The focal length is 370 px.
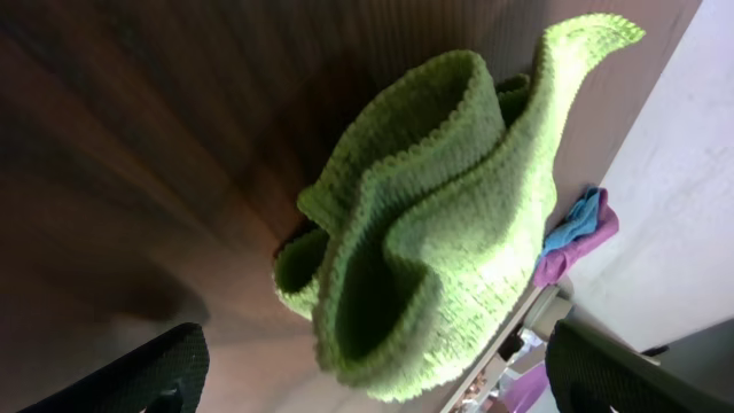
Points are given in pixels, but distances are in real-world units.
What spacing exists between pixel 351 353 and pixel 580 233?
654mm

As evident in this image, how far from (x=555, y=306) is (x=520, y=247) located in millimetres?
1289

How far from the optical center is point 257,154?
0.279 feet

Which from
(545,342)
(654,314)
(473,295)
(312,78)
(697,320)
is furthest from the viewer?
(545,342)

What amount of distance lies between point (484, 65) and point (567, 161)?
1.057 ft

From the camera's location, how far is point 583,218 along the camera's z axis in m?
0.60

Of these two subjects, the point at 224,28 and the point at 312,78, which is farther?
the point at 312,78

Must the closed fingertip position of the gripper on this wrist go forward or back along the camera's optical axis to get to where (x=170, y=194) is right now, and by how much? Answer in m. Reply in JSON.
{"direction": "back", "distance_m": 0.020}

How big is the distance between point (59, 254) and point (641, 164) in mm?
842

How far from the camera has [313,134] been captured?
0.311ft

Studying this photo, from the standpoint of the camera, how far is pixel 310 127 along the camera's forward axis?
0.09 m

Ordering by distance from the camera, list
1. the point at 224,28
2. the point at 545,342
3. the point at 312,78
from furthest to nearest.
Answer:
1. the point at 545,342
2. the point at 312,78
3. the point at 224,28

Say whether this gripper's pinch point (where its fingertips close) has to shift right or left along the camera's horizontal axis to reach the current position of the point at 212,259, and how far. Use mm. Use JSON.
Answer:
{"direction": "left", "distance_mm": 38}

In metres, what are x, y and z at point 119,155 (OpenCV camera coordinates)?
(-0.043, -0.009, 0.064)

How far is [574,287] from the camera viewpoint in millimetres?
1222

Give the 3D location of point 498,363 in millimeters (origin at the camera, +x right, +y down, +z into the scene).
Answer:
(430, 518, 1237)

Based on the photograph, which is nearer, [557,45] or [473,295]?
[557,45]

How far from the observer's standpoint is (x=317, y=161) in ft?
0.33

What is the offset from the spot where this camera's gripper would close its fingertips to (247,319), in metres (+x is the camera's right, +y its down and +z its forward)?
(-0.038, 0.002, 0.024)

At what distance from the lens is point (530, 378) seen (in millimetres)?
1424

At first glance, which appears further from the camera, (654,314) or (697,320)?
(654,314)

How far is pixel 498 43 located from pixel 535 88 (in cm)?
4.6

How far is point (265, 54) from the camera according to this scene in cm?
7.3

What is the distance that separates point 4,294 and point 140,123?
37mm

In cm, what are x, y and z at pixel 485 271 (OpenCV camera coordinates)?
(4.0, 2.2, 12.8)

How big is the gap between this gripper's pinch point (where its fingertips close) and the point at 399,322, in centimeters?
2.2

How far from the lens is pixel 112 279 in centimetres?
7.6
